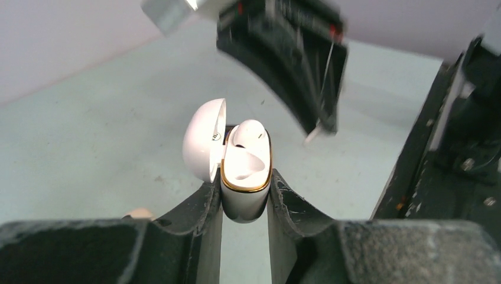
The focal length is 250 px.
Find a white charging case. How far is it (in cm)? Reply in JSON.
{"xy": [244, 163], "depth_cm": 11.1}
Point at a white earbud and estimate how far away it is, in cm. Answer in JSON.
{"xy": [249, 132], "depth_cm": 12.3}
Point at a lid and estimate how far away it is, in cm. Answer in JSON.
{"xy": [204, 135], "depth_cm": 10.1}
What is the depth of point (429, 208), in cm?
31.2
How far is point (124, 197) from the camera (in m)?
0.348
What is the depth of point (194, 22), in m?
0.817
